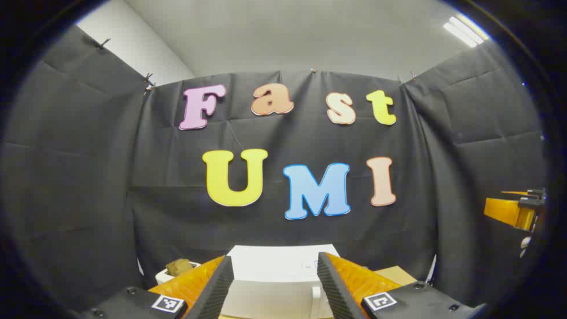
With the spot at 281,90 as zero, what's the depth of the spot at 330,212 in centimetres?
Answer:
-20.7 cm
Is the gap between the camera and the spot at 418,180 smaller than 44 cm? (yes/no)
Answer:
no
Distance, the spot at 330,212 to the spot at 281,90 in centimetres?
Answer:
90.1 cm
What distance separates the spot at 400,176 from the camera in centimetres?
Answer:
100.9 cm
